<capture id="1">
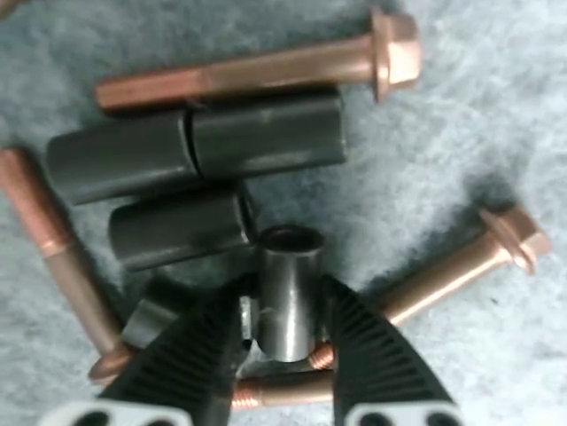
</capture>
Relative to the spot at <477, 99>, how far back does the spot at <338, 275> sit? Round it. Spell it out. one inch
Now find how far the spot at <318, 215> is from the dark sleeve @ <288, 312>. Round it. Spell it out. one inch
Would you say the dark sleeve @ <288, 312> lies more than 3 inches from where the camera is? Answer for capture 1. yep
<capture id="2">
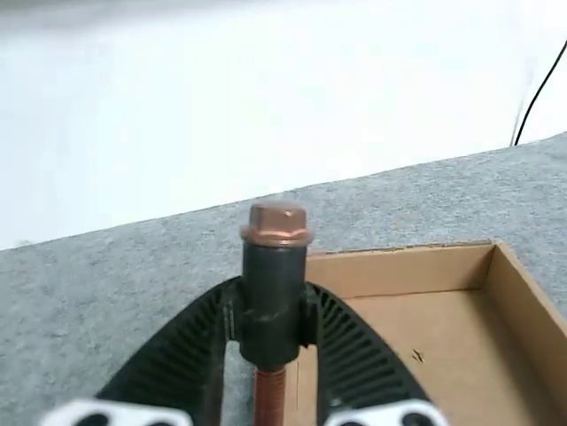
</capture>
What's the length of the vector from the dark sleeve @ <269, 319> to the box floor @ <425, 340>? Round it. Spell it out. seven inches
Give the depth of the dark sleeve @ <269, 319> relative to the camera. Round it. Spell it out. four inches
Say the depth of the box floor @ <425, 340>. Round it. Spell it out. ten inches
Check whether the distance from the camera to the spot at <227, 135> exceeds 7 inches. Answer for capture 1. nope
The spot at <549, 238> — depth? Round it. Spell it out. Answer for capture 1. four inches
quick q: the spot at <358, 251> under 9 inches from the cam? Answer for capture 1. yep
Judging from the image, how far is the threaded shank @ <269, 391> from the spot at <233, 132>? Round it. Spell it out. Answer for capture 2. fourteen inches
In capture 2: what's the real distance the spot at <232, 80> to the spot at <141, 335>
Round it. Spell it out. ten inches
